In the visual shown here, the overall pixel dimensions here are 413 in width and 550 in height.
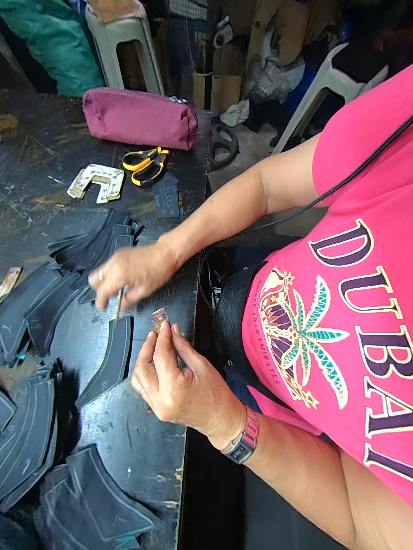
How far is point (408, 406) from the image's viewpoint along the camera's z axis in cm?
13.2

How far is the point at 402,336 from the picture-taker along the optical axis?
5.52 inches

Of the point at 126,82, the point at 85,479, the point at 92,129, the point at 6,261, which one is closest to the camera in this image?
the point at 85,479

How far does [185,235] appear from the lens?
0.889 feet

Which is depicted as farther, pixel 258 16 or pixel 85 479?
pixel 258 16

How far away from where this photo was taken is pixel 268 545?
1.563 feet

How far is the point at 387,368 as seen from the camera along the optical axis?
0.475 feet

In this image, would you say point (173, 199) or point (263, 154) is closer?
point (173, 199)

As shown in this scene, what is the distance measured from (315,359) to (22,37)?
2.060m

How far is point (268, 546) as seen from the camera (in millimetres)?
474

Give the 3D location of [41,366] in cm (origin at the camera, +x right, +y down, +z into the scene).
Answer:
(-25.5, 14.1, 27.6)

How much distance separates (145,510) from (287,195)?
47.9 centimetres

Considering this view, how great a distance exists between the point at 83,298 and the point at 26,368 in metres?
0.136

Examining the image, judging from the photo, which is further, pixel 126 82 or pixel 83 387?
pixel 126 82

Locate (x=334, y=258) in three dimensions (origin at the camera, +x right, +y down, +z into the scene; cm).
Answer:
(13.0, -1.6, 18.2)

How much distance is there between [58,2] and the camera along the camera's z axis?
3.414 ft

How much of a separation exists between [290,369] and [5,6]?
2.024 m

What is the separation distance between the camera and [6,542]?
19.3cm

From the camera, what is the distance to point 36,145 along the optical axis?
0.401 m

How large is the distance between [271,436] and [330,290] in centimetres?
18.4

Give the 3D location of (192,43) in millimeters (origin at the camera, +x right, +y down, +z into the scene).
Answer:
(-103, -1684, 1305)

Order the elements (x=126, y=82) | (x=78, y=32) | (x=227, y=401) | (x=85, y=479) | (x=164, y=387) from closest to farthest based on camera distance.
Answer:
1. (x=164, y=387)
2. (x=227, y=401)
3. (x=85, y=479)
4. (x=78, y=32)
5. (x=126, y=82)

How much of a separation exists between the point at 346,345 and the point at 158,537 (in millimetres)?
343
